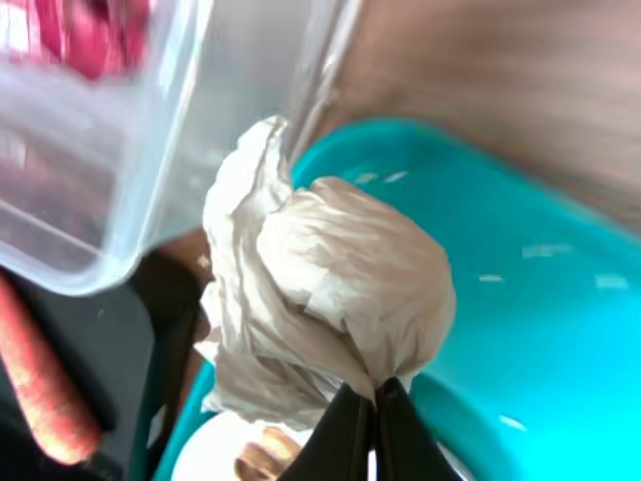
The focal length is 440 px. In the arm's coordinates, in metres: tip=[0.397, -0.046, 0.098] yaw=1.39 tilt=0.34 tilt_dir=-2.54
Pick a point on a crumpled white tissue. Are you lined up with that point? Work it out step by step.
Crumpled white tissue: pixel (326, 289)
Spot straight below the gripper: (428, 269)
Offset right in the picture ≈ -0.010 m
Offset up in the picture ≈ 0.023 m, after correcting for the viewing angle (in raw pixels, the point is below the landing spot)
Picture right, in the arm's axes = (cos(yaw), sin(yaw)) = (cos(1.39), sin(1.39)) = (0.180, 0.984)
Picture up, in the arm's axes = (-sin(yaw), cos(yaw)) = (-0.984, 0.180)
Move = offset right · picture right + offset up · picture up = -0.010 · (0.180, 0.984) + 0.023 · (-0.984, 0.180) = (-0.024, -0.006) m
Target = tip + move = (0.397, -0.046) + (-0.024, -0.006) = (0.373, -0.052) m
Length of the move = √((-0.024)² + (-0.006)²) = 0.025 m
Lined up (within 0.02 m)? 0.025 ≥ 0.02, so no
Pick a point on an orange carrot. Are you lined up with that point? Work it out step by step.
Orange carrot: pixel (27, 360)
Spot straight below the gripper: (428, 269)
Offset right in the picture ≈ -0.226 m
Offset up in the picture ≈ -0.068 m
Picture right, in the arm's axes = (cos(yaw), sin(yaw)) = (cos(1.39), sin(1.39)) = (0.180, 0.984)
Picture up, in the arm's axes = (-sin(yaw), cos(yaw)) = (-0.984, 0.180)
Move = offset right · picture right + offset up · picture up = -0.226 · (0.180, 0.984) + (-0.068) · (-0.984, 0.180) = (0.026, -0.235) m
Target = tip + move = (0.397, -0.046) + (0.026, -0.235) = (0.423, -0.281) m
Length of the move = √(0.026² + (-0.235)²) = 0.236 m
Lined up (within 0.02 m)? 0.236 ≥ 0.02, so no
